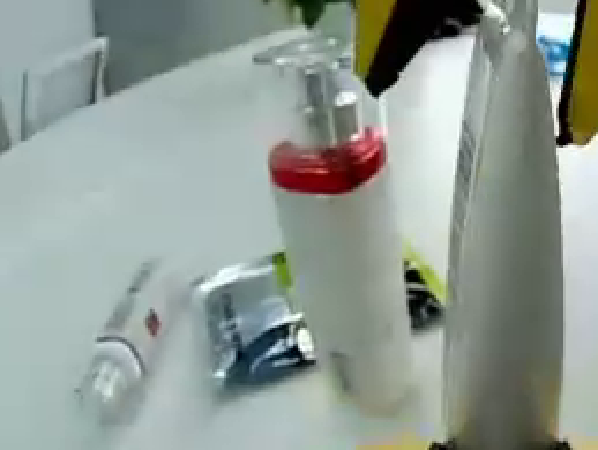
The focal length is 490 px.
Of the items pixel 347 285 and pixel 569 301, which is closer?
pixel 347 285

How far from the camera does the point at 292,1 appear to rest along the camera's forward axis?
0.93 m

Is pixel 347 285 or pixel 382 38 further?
pixel 347 285

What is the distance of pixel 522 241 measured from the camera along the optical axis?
0.07 m

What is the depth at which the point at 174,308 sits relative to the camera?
0.33 m

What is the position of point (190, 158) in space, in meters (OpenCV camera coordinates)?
(-0.141, -0.081, 0.606)

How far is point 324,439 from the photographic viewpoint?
21.8cm

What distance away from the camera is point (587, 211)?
0.33 meters

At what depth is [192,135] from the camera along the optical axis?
69.5cm

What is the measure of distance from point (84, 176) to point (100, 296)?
1.074ft

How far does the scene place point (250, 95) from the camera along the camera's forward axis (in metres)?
0.84

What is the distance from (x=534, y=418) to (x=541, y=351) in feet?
0.06

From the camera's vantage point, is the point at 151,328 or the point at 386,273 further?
the point at 151,328

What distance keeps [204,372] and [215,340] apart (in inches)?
0.98

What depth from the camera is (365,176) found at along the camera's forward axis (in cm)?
16.8

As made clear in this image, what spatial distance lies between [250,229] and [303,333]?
14.9 cm

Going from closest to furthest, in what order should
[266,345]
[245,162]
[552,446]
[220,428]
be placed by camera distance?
[552,446]
[220,428]
[266,345]
[245,162]

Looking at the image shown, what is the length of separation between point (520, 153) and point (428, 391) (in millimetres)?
194

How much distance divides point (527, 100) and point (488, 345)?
4.0 centimetres

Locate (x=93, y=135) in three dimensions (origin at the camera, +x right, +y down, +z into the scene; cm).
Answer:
(-39.5, -15.8, 84.5)

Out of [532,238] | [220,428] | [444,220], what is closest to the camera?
[532,238]

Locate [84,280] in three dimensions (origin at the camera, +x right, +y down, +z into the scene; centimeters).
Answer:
(-19.3, 4.4, 39.8)

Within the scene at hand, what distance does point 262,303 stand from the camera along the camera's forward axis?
12.33 inches
